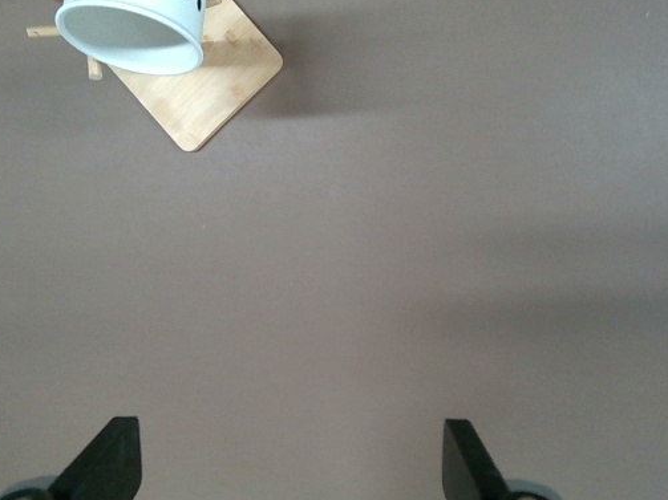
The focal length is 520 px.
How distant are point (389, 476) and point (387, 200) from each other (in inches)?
13.76

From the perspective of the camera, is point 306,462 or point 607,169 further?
point 306,462

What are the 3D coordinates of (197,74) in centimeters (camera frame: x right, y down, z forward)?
(-15.9, -20.4, 59.5)

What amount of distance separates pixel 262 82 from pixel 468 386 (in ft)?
1.43

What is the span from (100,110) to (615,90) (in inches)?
23.46

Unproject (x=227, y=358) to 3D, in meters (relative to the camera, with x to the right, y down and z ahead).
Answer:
(-0.136, 0.139, 0.652)

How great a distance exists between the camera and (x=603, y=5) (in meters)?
0.55

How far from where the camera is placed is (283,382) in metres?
0.65

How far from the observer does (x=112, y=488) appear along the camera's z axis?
0.425 ft

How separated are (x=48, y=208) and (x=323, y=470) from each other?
1.598 feet

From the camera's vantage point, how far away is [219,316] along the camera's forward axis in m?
0.65

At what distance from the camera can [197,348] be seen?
2.147 ft

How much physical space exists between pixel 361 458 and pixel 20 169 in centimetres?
57.0

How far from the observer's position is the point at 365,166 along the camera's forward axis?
1.971 ft

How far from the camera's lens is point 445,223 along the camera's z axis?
60.0 centimetres

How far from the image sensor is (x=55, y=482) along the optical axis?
11.4 centimetres

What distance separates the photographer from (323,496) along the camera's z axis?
666 mm

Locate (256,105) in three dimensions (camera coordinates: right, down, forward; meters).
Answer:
(-0.091, -0.170, 0.603)

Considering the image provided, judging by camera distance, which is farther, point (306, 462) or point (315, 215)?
point (306, 462)

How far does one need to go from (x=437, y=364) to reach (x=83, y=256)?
46.7 centimetres
